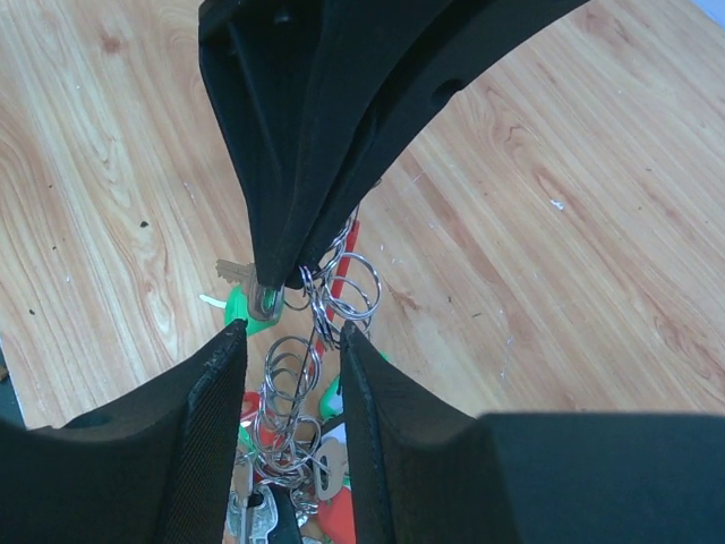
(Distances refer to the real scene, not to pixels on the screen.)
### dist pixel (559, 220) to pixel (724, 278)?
5.2 inches

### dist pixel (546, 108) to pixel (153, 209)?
12.6 inches

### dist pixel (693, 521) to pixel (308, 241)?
4.7 inches

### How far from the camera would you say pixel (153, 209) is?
10.7 inches

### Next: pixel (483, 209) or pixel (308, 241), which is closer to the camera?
pixel (308, 241)

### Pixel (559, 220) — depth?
14.1 inches

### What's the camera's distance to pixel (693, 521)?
1.2 inches

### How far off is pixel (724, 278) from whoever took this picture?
14.9 inches

